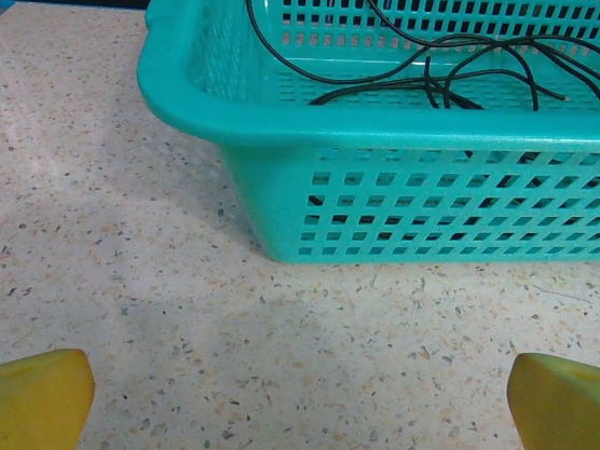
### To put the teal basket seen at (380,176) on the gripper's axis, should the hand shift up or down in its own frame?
Up.

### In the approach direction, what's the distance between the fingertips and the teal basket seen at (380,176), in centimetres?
6.5cm.

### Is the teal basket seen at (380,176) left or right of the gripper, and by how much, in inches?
1.1in to the right.

